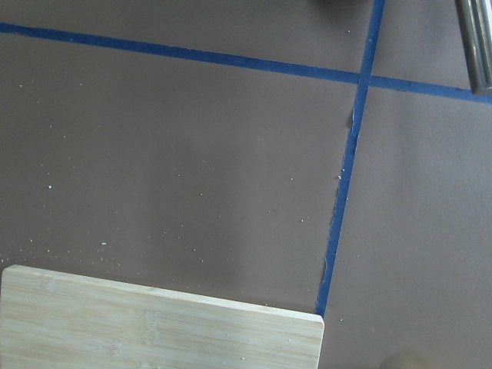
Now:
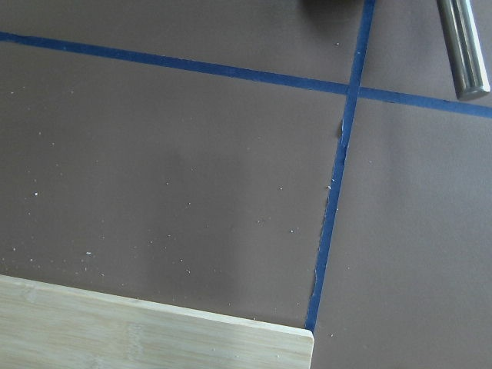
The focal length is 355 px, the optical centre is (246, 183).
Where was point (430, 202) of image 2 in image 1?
[440, 191]
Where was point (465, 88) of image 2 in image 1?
[481, 83]
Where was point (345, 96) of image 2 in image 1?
[356, 85]
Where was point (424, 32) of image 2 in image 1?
[438, 18]
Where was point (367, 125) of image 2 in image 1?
[377, 115]
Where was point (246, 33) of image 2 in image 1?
[255, 21]
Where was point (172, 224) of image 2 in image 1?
[184, 214]
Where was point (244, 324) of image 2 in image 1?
[257, 310]
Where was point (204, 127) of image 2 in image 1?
[214, 118]
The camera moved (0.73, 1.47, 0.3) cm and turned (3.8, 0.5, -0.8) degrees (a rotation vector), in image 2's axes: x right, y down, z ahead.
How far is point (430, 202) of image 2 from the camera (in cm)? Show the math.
Same point in image 1: (440, 191)
Lens distortion: small
Without the rotation = (440, 191) rotated by (-3.8, -0.5, 0.8) degrees = (436, 217)
Shift in y = 217 − 202 = 15 px
Pixels from centre = 217 − 183 = 34 px
Depth = (focal length × move down − pixels from centre × move ahead) ÷ shift = (355 × 1.47 − 34 × 0.3) ÷ 15 = (521.85 − 10.2) ÷ 15 = 511.65 ÷ 15 = 34.1 cm
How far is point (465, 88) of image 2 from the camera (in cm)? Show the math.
Same point in image 1: (481, 83)
Lens distortion: small
Without the rotation = (481, 83) rotated by (-3.8, -0.5, 0.8) degrees = (474, 112)
Shift in y = 112 − 88 = 24 px
Pixels from centre = 112 − 183 = -71 px
Depth = (focal length × move down − pixels from centre × move ahead) ÷ shift = (355 × 1.47 − (-71) × 0.3) ÷ 24 = (521.85 − (-21.3)) ÷ 24 = 543.15 ÷ 24 = 22.6 cm
